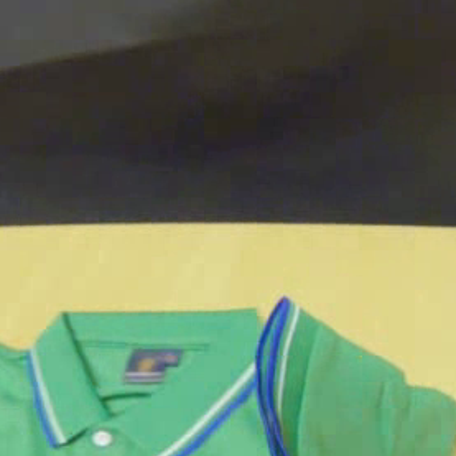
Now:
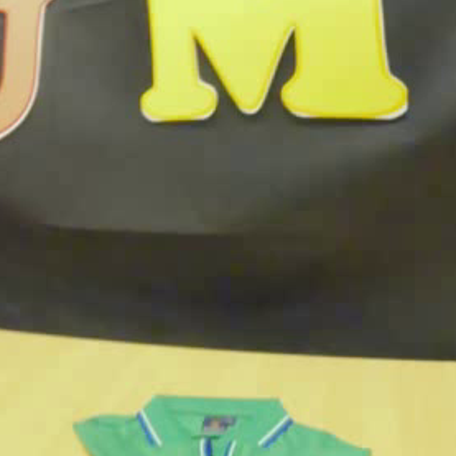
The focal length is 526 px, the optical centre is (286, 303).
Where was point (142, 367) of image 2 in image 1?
[58, 265]
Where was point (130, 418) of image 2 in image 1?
[18, 358]
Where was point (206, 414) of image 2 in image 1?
[136, 345]
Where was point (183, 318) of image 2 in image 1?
[132, 182]
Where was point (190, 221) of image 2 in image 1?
[111, 33]
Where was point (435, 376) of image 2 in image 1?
out of view
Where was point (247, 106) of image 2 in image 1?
out of view
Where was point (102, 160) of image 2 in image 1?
out of view
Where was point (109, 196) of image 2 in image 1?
out of view
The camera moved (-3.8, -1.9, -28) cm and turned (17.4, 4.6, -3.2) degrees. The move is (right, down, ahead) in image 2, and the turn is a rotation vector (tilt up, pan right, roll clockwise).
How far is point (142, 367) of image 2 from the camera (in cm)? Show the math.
In image 1: (58, 265)
Lens distortion: too large to triangulate
Estimated depth ≈ 69.2 cm
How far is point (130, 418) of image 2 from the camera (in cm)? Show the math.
In image 1: (18, 358)
Lens distortion: too large to triangulate
Estimated depth ≈ 57.4 cm
